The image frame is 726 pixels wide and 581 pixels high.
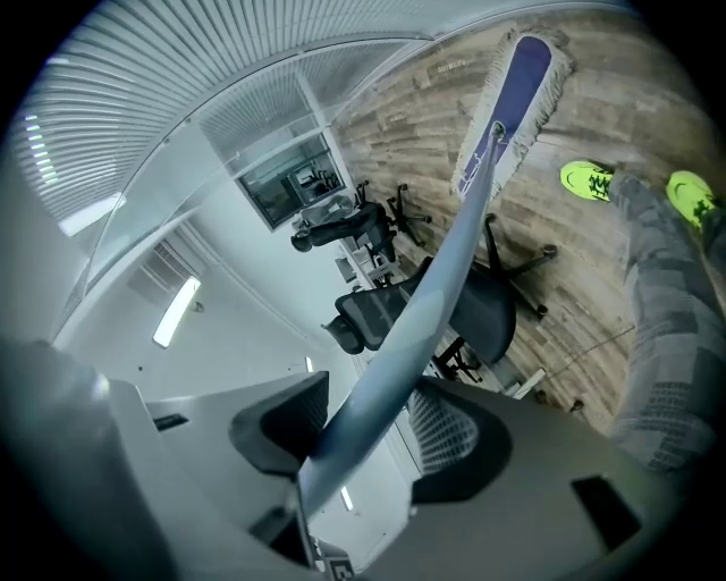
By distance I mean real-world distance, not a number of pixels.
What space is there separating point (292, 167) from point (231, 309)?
3.291 m

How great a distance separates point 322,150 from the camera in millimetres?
2884

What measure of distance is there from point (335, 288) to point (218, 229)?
10.041 ft

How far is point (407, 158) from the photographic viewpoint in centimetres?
127.2

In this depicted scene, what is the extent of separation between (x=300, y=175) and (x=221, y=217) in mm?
1768

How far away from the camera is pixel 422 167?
1192mm

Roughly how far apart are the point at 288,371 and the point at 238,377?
150.2 cm

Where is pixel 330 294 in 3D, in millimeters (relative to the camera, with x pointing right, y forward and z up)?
(-966, 4656, -44)

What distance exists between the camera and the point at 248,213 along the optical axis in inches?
108.91

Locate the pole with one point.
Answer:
(420, 306)

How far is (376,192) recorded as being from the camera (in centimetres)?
238.2

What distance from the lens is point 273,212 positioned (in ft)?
10.573

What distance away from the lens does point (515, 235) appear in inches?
30.92

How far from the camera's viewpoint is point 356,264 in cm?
265.6

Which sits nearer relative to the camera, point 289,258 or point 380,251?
point 380,251

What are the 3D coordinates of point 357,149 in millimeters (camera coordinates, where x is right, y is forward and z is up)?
(-110, 1997, 2026)

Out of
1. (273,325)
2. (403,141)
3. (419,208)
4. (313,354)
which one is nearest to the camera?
(403,141)

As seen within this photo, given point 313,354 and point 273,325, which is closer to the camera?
point 273,325
